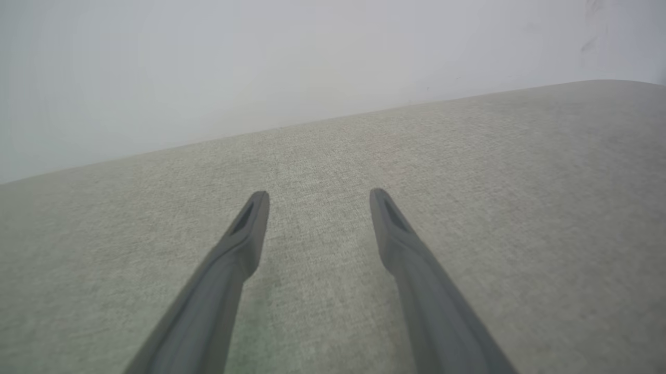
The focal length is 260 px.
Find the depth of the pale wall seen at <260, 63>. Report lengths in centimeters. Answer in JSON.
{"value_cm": 33.1}
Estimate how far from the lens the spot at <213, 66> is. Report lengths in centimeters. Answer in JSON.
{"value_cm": 32.1}
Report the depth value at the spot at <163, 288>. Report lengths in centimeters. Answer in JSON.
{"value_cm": 11.3}
